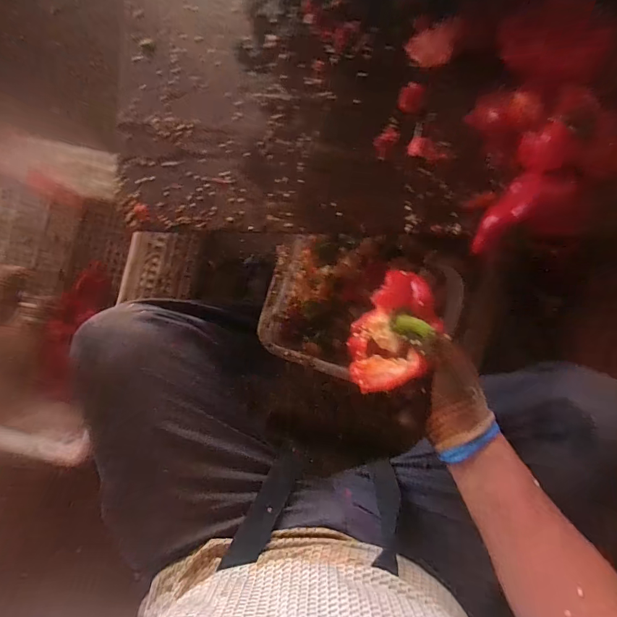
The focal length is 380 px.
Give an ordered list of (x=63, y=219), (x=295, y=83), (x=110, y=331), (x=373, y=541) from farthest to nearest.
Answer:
(x=63, y=219)
(x=295, y=83)
(x=110, y=331)
(x=373, y=541)

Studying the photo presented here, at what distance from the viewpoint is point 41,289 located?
872mm

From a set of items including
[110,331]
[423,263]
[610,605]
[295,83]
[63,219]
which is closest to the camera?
[610,605]

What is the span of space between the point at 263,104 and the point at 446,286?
0.416 m

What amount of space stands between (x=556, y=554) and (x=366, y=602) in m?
0.172

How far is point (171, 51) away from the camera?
0.565 m

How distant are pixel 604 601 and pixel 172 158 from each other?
2.238ft

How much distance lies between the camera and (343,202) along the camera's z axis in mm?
723

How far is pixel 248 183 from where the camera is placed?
0.546 metres

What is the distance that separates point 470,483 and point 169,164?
562 millimetres

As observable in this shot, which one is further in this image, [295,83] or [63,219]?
[63,219]

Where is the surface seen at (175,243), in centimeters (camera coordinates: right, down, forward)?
(-27.1, -13.3, 77.0)

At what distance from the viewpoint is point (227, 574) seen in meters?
0.327

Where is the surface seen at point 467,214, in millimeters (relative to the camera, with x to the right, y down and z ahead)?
(237, -140, 561)

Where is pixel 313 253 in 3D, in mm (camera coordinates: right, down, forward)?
(9, -107, 736)

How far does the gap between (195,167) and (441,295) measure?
0.451 m

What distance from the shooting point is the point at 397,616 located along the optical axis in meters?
0.270

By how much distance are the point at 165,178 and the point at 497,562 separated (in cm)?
61.3

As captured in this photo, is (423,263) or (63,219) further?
(63,219)

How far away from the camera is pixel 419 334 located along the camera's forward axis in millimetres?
381

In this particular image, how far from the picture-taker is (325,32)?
1.806ft

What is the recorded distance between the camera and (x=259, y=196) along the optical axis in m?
0.545

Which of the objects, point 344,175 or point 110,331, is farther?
point 344,175
